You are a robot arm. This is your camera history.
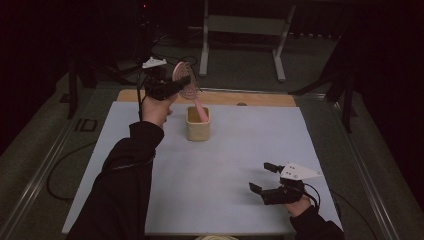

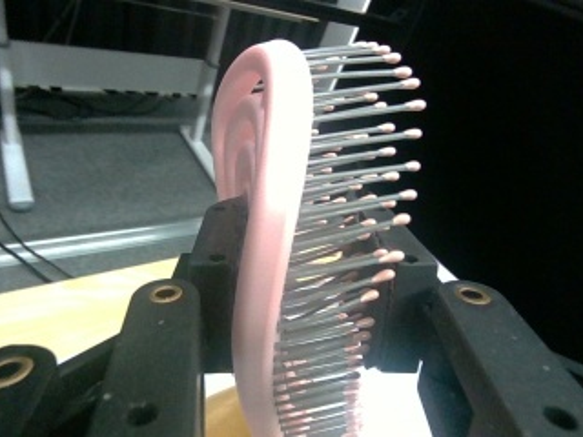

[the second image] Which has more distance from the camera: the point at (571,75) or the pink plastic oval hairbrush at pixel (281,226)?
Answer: Probably the point at (571,75).
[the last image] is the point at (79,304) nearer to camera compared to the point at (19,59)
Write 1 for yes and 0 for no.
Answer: 1
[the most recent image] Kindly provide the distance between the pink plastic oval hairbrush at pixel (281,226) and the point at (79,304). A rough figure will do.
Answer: roughly 37 centimetres
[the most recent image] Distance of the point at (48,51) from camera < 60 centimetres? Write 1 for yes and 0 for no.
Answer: 0
